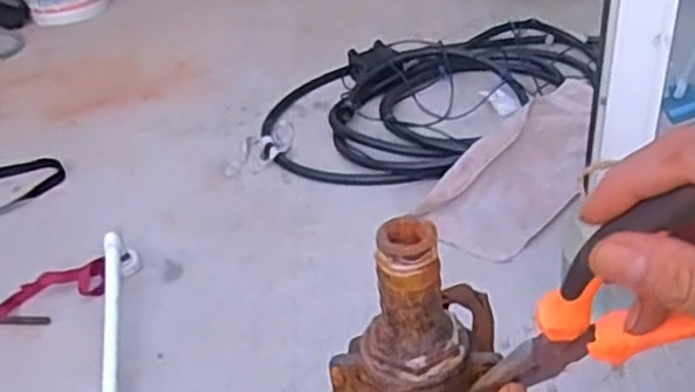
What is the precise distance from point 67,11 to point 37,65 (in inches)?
18.53

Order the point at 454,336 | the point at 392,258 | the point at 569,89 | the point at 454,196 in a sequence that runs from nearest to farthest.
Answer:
the point at 392,258
the point at 454,336
the point at 454,196
the point at 569,89

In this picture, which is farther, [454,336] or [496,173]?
[496,173]

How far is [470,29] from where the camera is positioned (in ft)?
7.48

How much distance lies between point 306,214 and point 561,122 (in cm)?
59.7

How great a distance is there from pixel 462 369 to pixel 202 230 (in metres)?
1.29

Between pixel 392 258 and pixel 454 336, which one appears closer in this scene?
pixel 392 258

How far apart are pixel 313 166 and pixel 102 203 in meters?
0.45

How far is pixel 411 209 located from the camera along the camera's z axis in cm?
160.8

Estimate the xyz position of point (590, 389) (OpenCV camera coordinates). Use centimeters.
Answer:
(38.6, 30.8, 118.3)

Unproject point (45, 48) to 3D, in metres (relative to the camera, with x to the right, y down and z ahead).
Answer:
(-0.833, -0.407, 2.318)

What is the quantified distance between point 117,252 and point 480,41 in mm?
1100

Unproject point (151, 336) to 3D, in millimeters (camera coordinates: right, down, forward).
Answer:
(-328, 241, 1351)

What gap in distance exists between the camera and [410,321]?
33.7 cm

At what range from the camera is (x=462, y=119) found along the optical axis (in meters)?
1.88

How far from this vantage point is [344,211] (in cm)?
164.0

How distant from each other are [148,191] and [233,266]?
0.32 m

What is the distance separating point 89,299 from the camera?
1.45m

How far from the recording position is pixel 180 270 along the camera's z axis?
1499 mm

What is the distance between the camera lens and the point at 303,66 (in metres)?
2.11

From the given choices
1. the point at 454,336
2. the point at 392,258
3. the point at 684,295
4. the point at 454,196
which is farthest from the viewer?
the point at 454,196

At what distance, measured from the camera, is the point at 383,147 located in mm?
1765
